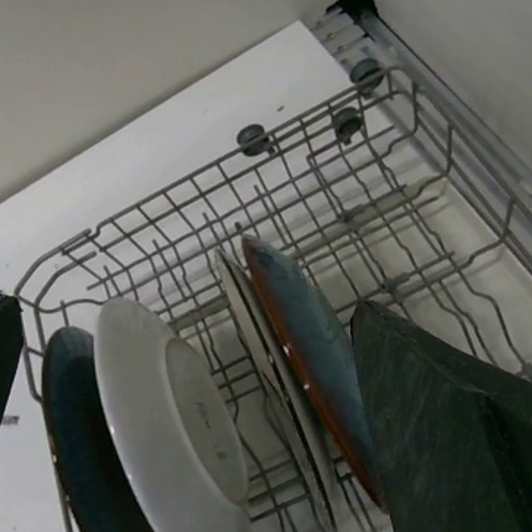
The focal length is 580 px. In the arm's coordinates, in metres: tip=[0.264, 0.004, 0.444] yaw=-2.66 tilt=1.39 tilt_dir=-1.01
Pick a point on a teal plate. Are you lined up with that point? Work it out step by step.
Teal plate: pixel (82, 478)
Where the gripper would land if it went straight down: (336, 441)
Offset right in the picture ≈ -0.131 m
Offset up in the picture ≈ -0.020 m
Picture right, in the arm's axes = (cos(yaw), sin(yaw)) = (cos(-2.66), sin(-2.66)) = (-0.886, -0.463)
Picture up, in the arm's axes = (-sin(yaw), cos(yaw)) = (0.463, -0.886)
Move = offset right × picture right + offset up × picture up = -0.131 × (-0.886, -0.463) + (-0.020) × (0.463, -0.886) = (0.107, 0.078) m
New position = tip + move = (0.264, 0.004) + (0.107, 0.078) = (0.371, 0.082) m
Length of the move = √(0.107² + 0.078²) = 0.132 m
Lined up (within 0.02 m)? 0.132 ≥ 0.02, so no
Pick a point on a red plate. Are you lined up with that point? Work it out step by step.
Red plate: pixel (312, 361)
Where the gripper would land if it went straight down: (336, 441)
Offset right in the picture ≈ -0.007 m
Offset up in the picture ≈ 0.042 m
Picture right, in the arm's axes = (cos(yaw), sin(yaw)) = (cos(-2.66), sin(-2.66)) = (-0.886, -0.463)
Picture up, in the arm's axes = (-sin(yaw), cos(yaw)) = (0.463, -0.886)
Move = offset right × picture right + offset up × picture up = -0.007 × (-0.886, -0.463) + 0.042 × (0.463, -0.886) = (0.026, -0.034) m
New position = tip + move = (0.264, 0.004) + (0.026, -0.034) = (0.290, -0.030) m
Length of the move = √(0.026² + (-0.034)²) = 0.043 m
Lined up (within 0.02 m)? 0.043 ≥ 0.02, so no
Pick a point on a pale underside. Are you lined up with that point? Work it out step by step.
Pale underside: pixel (179, 456)
Where the gripper would land if it went straight down: (336, 441)
Offset right in the picture ≈ -0.094 m
Offset up in the picture ≈ -0.004 m
Picture right, in the arm's axes = (cos(yaw), sin(yaw)) = (cos(-2.66), sin(-2.66)) = (-0.886, -0.463)
Picture up, in the arm's axes = (-sin(yaw), cos(yaw)) = (0.463, -0.886)
Move = offset right × picture right + offset up × picture up = -0.094 × (-0.886, -0.463) + (-0.004) × (0.463, -0.886) = (0.081, 0.047) m
New position = tip + move = (0.264, 0.004) + (0.081, 0.047) = (0.345, 0.051) m
Length of the move = √(0.081² + 0.047²) = 0.094 m
Lined up (within 0.02 m)? 0.094 ≥ 0.02, so no
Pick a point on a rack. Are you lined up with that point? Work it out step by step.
Rack: pixel (210, 207)
Where the gripper would land if it went straight down: (336, 441)
Offset right in the picture ≈ -0.131 m
Offset up in the picture ≈ 0.259 m
Picture right, in the arm's axes = (cos(yaw), sin(yaw)) = (cos(-2.66), sin(-2.66)) = (-0.886, -0.463)
Picture up, in the arm's axes = (-sin(yaw), cos(yaw)) = (0.463, -0.886)
Move = offset right × picture right + offset up × picture up = -0.131 × (-0.886, -0.463) + 0.259 × (0.463, -0.886) = (0.236, -0.169) m
New position = tip + move = (0.264, 0.004) + (0.236, -0.169) = (0.500, -0.165) m
Length of the move = √(0.236² + (-0.169)²) = 0.290 m
Lined up (within 0.02 m)? 0.290 ≥ 0.02, so no
